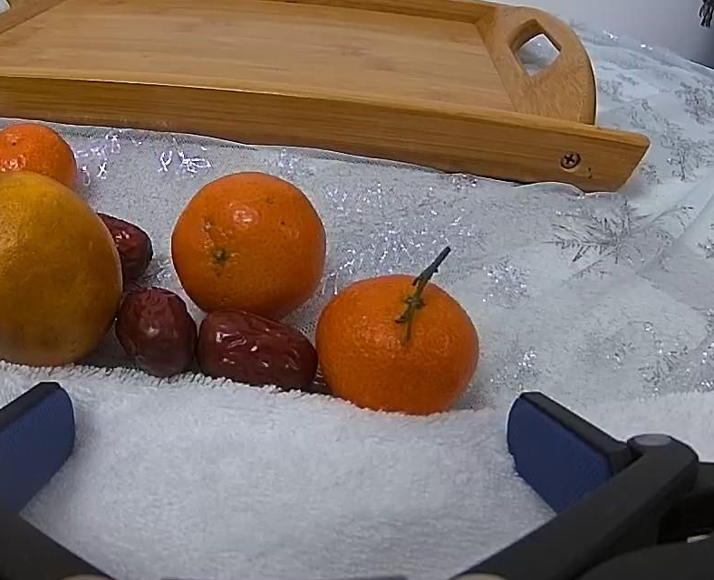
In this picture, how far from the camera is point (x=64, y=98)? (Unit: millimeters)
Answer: 243 millimeters.
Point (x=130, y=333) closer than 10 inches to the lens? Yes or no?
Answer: Yes.
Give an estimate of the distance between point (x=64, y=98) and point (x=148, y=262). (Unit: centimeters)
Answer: 10.0 centimeters.
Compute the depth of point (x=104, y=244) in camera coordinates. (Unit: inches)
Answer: 6.2 inches.
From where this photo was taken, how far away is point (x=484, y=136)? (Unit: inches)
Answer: 9.6 inches.
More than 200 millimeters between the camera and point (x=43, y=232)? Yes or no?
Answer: No.
